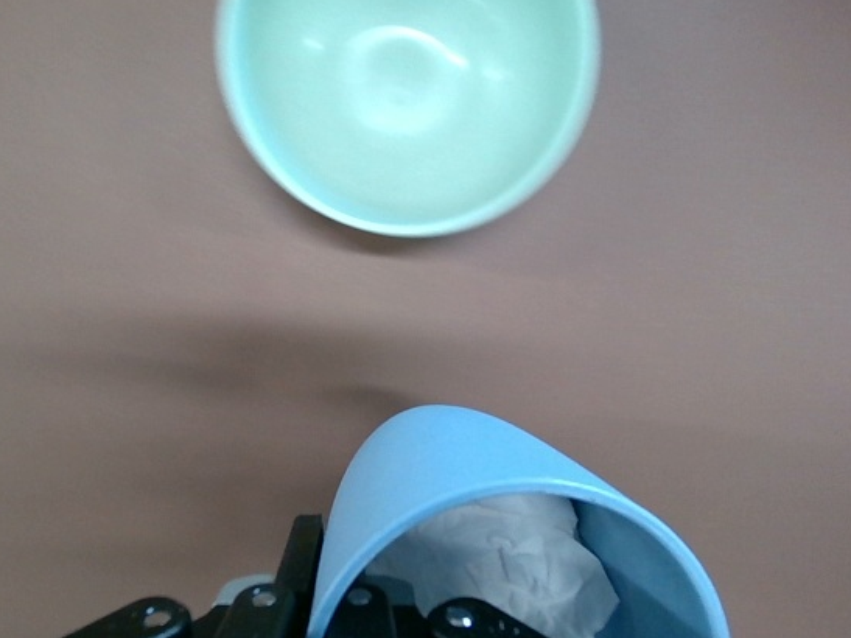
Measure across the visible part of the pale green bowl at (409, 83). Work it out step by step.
Physical size ≈ 13.7 cm
Edges: (223, 90), (593, 90)
Size in the image = 593 - 223 = 370 px
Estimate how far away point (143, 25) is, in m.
0.26
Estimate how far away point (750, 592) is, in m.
0.31
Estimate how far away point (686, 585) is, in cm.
12.0
